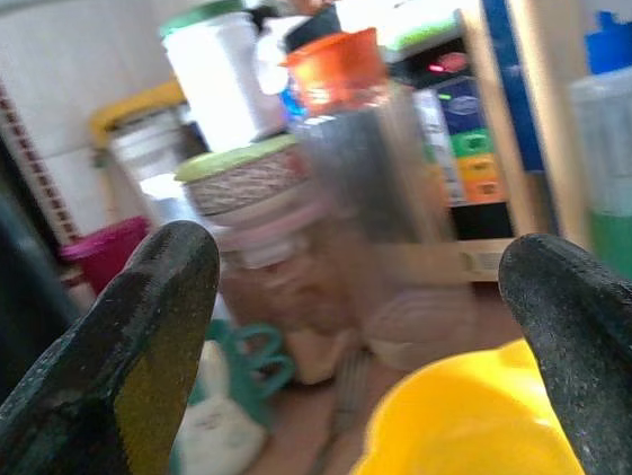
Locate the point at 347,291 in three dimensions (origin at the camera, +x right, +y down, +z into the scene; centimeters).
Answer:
(2.5, 4.2, 35.6)

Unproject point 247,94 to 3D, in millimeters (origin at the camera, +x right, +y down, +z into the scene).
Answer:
(-81, -169, 528)

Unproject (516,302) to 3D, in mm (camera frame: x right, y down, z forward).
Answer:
(42, 14, 93)

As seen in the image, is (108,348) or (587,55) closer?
(108,348)

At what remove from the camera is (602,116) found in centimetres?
27.2

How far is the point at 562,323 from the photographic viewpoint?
7.5cm

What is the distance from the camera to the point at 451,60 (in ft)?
1.058

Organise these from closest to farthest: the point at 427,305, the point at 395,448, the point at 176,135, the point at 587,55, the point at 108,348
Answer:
the point at 108,348, the point at 395,448, the point at 587,55, the point at 427,305, the point at 176,135

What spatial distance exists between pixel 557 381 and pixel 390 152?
0.240 metres

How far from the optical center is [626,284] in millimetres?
71

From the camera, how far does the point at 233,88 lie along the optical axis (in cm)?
52.6

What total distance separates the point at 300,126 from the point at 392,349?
185 millimetres

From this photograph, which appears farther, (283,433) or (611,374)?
(283,433)

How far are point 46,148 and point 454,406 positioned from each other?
69.2cm

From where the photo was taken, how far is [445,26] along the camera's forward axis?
12.38 inches

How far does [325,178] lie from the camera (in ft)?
1.049

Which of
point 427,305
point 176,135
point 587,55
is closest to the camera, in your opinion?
point 587,55

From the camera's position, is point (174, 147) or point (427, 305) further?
point (174, 147)

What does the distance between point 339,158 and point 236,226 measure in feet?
0.328

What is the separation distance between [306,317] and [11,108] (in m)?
0.585

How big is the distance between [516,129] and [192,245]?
0.956 ft

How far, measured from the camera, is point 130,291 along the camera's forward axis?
72 millimetres

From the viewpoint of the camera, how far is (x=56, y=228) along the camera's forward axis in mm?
706
